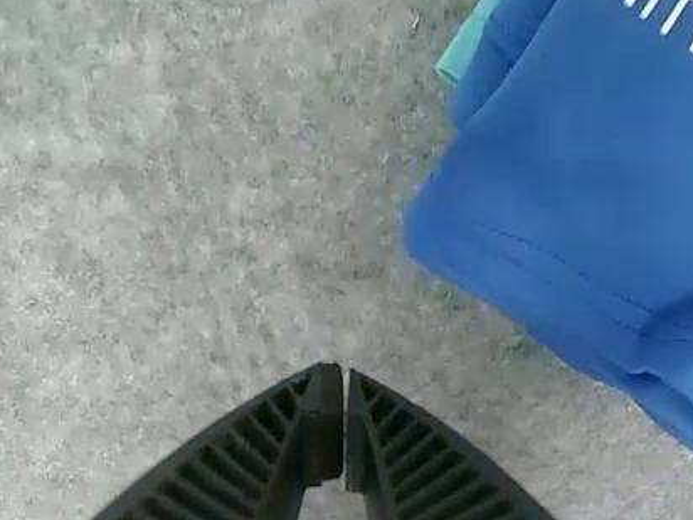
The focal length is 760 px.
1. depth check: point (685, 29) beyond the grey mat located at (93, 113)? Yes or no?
no
